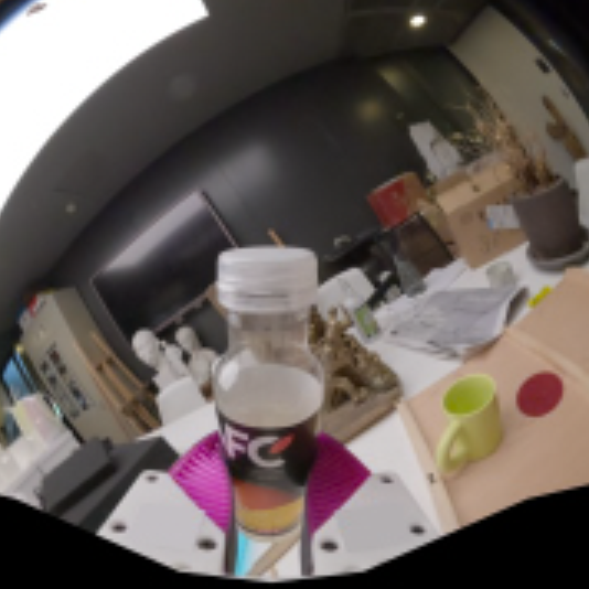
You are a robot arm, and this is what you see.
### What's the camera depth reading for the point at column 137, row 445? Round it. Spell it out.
Eighty-three centimetres

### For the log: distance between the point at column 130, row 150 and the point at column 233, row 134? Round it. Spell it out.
Ninety-seven centimetres

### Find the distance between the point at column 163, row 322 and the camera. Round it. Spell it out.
Two hundred fifty-three centimetres

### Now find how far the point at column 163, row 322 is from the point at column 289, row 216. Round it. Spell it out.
One hundred fifty-two centimetres

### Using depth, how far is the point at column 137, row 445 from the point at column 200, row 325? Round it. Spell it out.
One hundred eighty-two centimetres

